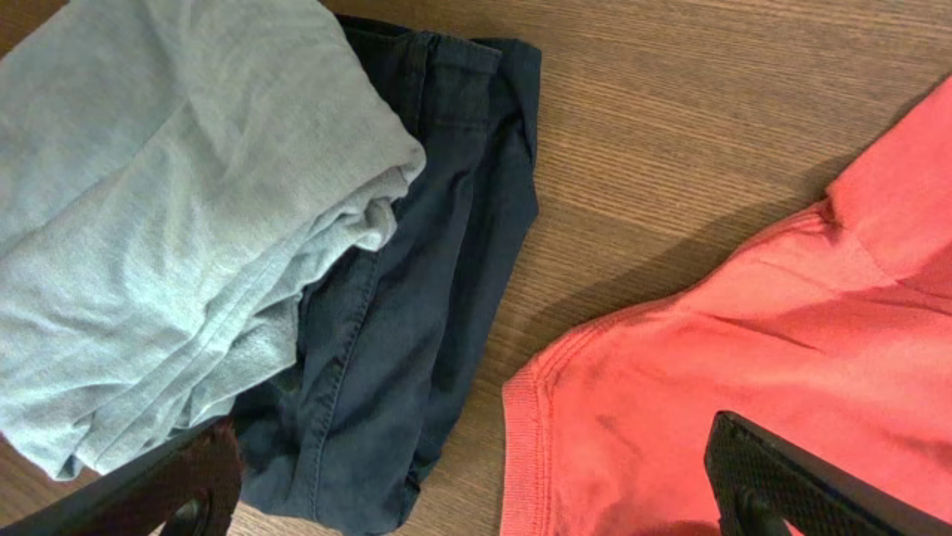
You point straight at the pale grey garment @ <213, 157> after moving 9.9 cm left and 3.1 cm up.
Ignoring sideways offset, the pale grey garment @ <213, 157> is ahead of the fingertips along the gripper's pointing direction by 10.9 cm.
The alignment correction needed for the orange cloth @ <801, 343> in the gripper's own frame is 14.3 cm right and 5.0 cm down.
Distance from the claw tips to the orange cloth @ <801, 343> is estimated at 18.5 cm.
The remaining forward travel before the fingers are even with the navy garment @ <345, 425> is 8.5 cm.
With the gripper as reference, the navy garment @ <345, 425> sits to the left.
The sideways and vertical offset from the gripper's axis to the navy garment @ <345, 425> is 5.6 cm left and 7.9 cm down.
